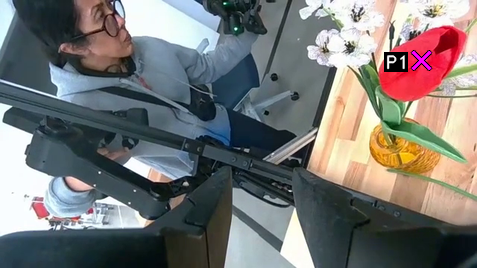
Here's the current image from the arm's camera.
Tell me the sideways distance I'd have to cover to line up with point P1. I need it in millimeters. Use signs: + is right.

73

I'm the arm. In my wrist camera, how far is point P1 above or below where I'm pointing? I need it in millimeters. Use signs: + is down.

-49

